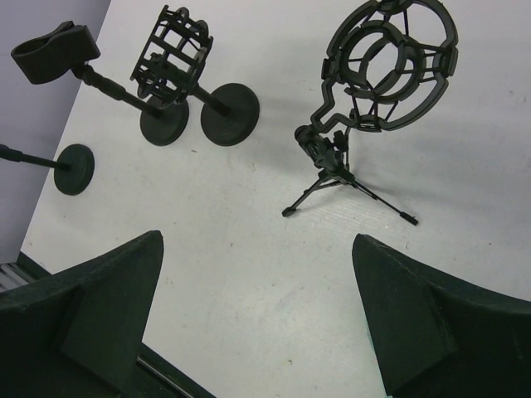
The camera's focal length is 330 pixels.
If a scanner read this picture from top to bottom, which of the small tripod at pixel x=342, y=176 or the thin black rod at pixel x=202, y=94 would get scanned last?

the small tripod

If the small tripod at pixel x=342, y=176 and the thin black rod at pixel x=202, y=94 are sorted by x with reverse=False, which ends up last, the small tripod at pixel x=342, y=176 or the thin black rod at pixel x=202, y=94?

the small tripod

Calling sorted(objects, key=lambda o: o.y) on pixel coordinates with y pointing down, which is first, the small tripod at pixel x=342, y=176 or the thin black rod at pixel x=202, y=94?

the thin black rod

